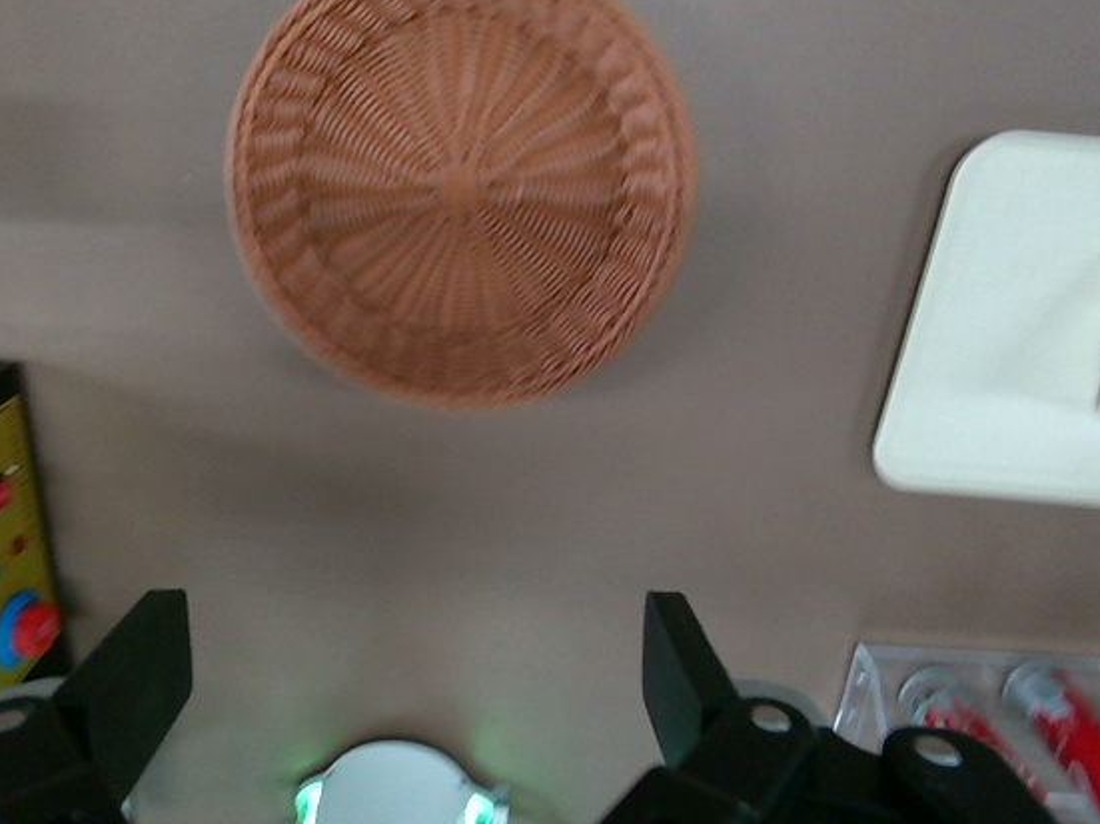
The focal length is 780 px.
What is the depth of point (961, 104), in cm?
50.3
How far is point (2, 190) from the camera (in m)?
0.551
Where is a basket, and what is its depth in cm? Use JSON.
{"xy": [464, 170], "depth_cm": 52.0}
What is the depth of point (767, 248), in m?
0.543
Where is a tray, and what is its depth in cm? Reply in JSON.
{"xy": [1015, 328], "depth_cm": 55.4}
